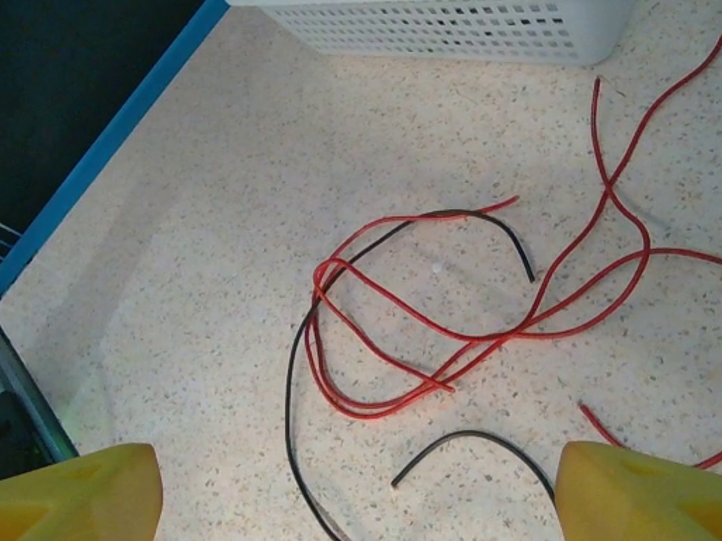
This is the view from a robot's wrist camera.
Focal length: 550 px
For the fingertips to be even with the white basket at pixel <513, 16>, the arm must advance 31.2 cm.
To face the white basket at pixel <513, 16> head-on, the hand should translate 10.1 cm to the right and 6.2 cm up.
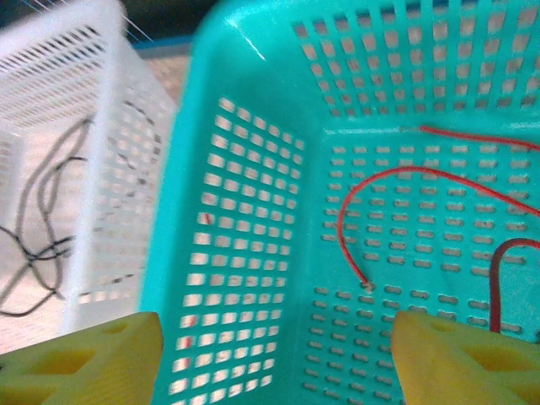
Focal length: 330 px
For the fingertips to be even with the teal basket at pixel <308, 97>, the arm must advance 14.9 cm.
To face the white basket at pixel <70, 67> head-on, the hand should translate 18.7 cm to the left and 5.4 cm up.
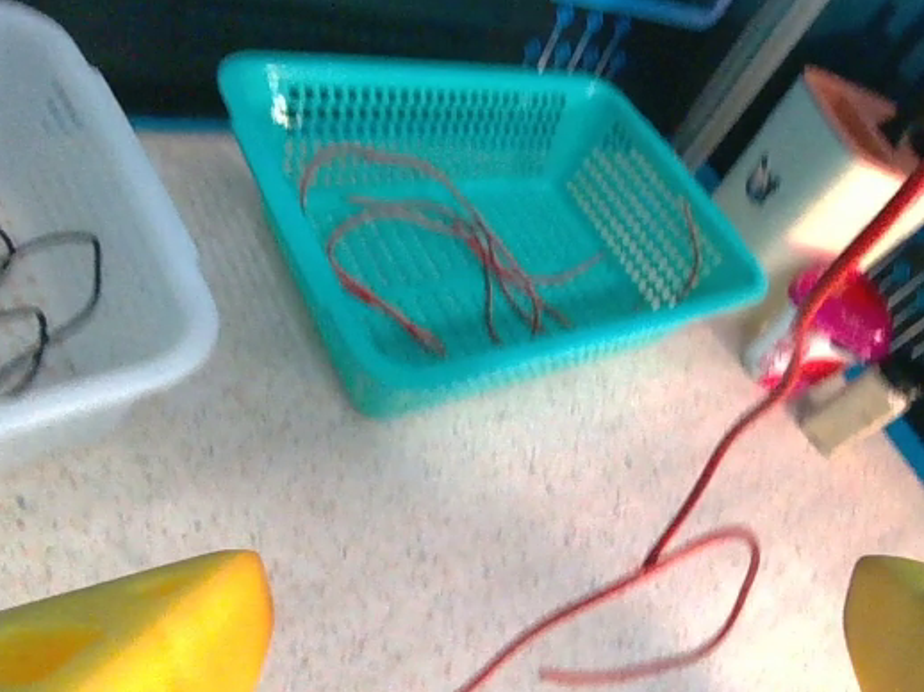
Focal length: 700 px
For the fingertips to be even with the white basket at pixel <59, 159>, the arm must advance 31.1 cm.
